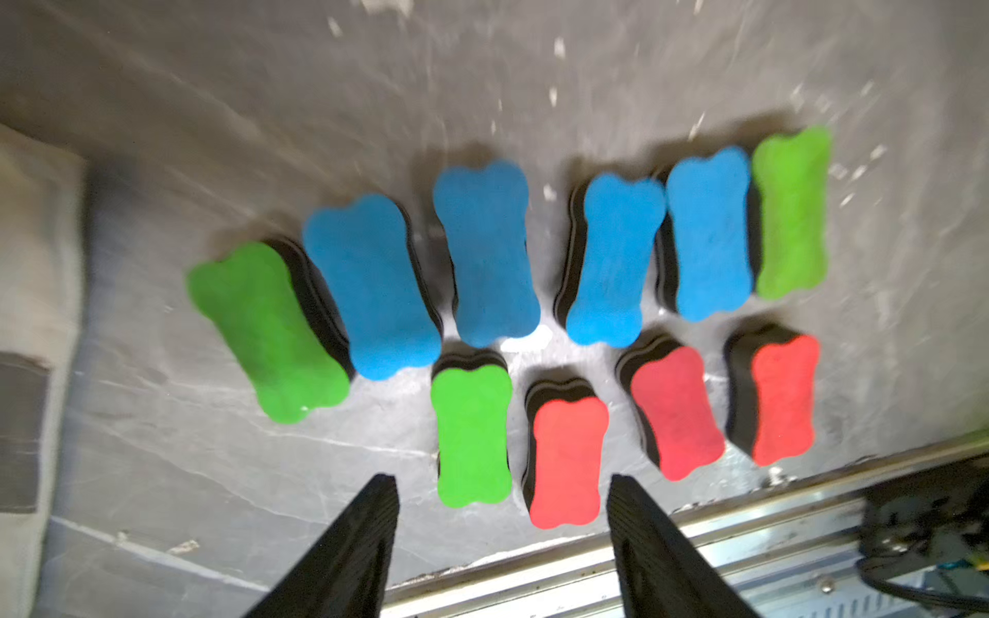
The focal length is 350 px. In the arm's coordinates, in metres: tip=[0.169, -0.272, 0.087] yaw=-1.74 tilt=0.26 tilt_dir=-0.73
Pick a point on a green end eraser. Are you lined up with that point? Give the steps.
Green end eraser: pixel (472, 382)
Spot straight below the gripper: (476, 377)
Offset right in the image ~ -0.002 m
Offset up in the image ~ -0.002 m
Image right, in the arm's axes = (cos(yaw), sin(yaw)) = (cos(-1.74), sin(-1.74)) = (-0.168, -0.986)
Image up, in the arm's axes = (-sin(yaw), cos(yaw)) = (0.986, -0.168)
Move = offset right * image right + offset up * image up = -0.002 * (-0.168, -0.986) + (-0.002) * (0.986, -0.168) = (-0.002, 0.002) m
New position = tip + move = (0.169, -0.272) + (-0.002, 0.002) = (0.167, -0.270) m
Length of the move = sqrt((-0.002)**2 + 0.002**2) = 0.003 m
Lined up (within 0.02 m)? 0.003 < 0.02, so yes
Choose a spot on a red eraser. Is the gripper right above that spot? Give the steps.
Red eraser: pixel (661, 372)
Spot straight below the gripper: (476, 377)
Offset right in the image ~ 0.092 m
Offset up in the image ~ -0.004 m
Image right, in the arm's axes = (cos(yaw), sin(yaw)) = (cos(-1.74), sin(-1.74)) = (-0.168, -0.986)
Image up, in the arm's axes = (-sin(yaw), cos(yaw)) = (0.986, -0.168)
Move = offset right * image right + offset up * image up = 0.092 * (-0.168, -0.986) + (-0.004) * (0.986, -0.168) = (-0.019, -0.090) m
New position = tip + move = (0.169, -0.272) + (-0.019, -0.090) = (0.150, -0.362) m
Length of the move = sqrt((-0.019)**2 + (-0.090)**2) = 0.092 m
Lined up (within 0.02 m)? 0.092 >= 0.02, so no
